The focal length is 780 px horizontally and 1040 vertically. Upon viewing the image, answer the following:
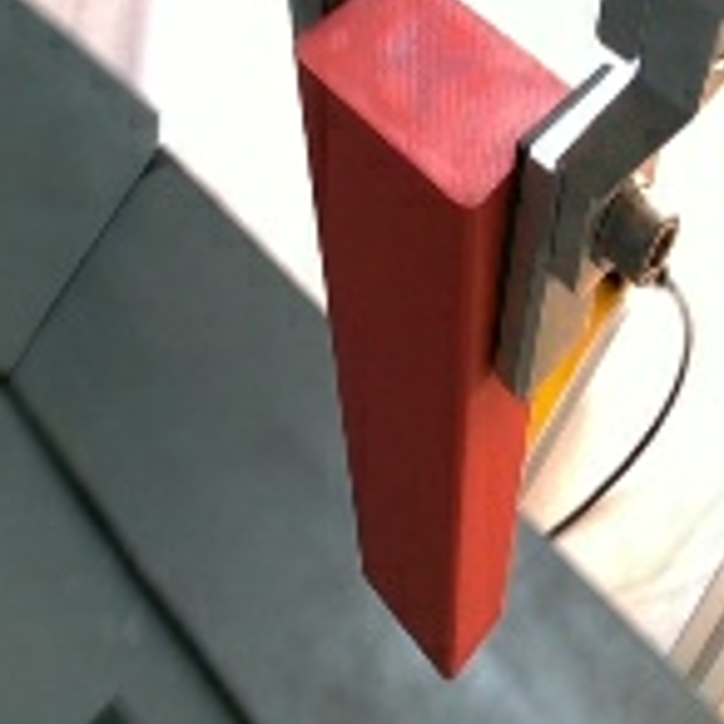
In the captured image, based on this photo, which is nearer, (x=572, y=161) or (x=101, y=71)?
(x=572, y=161)

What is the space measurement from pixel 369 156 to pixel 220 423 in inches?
15.79

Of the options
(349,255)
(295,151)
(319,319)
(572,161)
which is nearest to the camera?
(572,161)

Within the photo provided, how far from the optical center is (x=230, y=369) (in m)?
0.536

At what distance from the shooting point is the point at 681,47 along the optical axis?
3.76 inches

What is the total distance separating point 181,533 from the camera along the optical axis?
460 millimetres

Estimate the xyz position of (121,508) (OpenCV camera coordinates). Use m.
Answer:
(-0.143, 0.066, 0.466)

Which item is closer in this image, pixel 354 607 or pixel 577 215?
pixel 577 215

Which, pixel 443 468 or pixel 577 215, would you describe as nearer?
pixel 577 215

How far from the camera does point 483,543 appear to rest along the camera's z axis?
17.9cm

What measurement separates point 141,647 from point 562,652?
0.237 m

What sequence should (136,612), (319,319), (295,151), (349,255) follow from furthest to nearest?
(295,151), (319,319), (136,612), (349,255)

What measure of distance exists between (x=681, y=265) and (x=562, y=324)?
0.515 meters

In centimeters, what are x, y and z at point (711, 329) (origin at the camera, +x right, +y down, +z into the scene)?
(26.2, -1.8, 57.3)

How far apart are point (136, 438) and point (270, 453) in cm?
8.4

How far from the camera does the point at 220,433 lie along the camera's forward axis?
505 millimetres

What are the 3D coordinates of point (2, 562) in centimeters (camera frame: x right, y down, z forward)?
(-17.5, 7.4, 38.0)

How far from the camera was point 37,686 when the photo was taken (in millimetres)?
331

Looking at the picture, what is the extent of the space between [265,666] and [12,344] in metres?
0.242

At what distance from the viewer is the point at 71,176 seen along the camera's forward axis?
1.898ft

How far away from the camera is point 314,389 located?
53.6cm

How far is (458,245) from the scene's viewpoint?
11.6cm

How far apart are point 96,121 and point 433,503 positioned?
1.695ft
